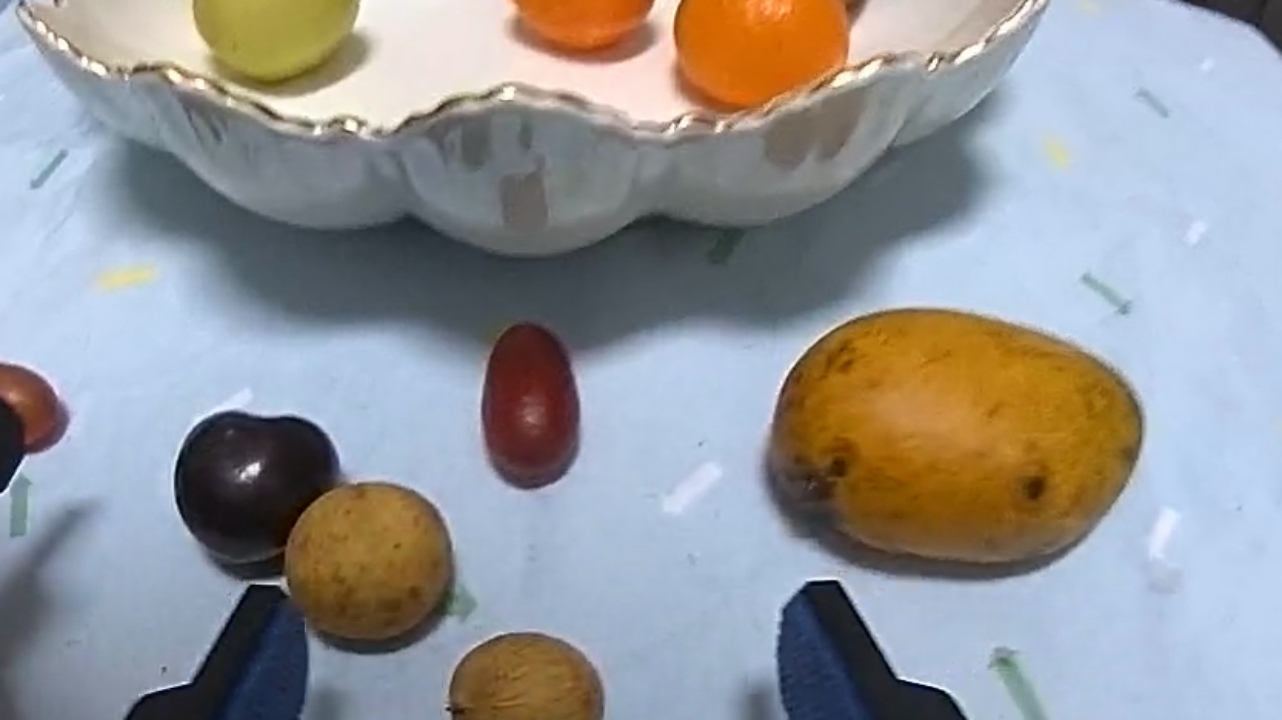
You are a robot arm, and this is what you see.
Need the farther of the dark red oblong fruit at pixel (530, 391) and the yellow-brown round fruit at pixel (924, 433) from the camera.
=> the dark red oblong fruit
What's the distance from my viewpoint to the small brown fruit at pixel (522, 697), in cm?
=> 13 centimetres
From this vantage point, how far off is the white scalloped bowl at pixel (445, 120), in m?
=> 0.14 metres
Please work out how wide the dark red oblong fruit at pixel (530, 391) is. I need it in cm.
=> 2 centimetres
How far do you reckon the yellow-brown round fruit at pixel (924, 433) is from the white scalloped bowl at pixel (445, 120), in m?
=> 0.09 metres
